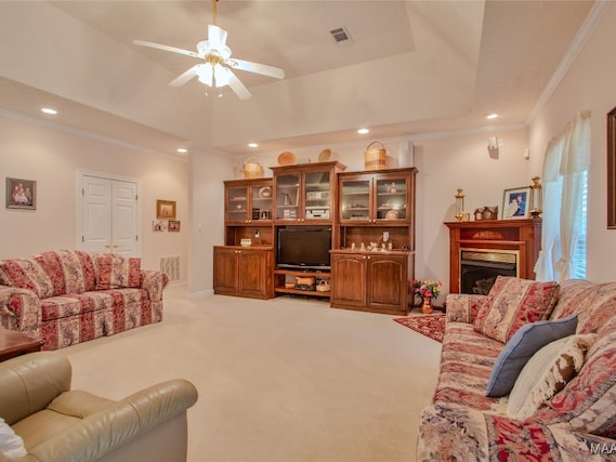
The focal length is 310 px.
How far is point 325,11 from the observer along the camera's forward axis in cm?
336

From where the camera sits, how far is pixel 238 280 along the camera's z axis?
5722 mm

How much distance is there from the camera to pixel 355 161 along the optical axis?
5.39 m

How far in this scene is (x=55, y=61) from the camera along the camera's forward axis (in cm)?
360

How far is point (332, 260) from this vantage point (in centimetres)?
497

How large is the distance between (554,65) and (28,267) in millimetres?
5591

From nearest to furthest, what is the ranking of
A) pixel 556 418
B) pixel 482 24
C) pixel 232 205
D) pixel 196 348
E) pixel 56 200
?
pixel 556 418
pixel 482 24
pixel 196 348
pixel 56 200
pixel 232 205

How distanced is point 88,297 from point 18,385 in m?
2.54

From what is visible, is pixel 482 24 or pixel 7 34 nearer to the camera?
pixel 482 24

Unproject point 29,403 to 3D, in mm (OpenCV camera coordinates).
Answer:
(-1182, 733, 1353)

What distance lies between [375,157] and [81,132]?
4.62 m

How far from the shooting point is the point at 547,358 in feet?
3.96

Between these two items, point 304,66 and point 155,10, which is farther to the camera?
point 304,66

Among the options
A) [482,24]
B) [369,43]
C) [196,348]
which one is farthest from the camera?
[369,43]

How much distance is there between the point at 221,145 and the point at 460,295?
470 centimetres

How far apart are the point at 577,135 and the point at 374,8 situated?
92.5 inches

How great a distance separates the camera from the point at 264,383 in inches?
97.2

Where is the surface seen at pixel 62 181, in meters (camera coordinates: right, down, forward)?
(-3.70, -0.75, 4.79)

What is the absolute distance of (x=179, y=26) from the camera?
368 centimetres

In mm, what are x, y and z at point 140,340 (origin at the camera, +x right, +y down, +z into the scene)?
(-1833, 1198, 3459)

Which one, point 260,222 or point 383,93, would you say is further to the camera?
point 260,222

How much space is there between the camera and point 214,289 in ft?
19.6

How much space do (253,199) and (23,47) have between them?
356cm
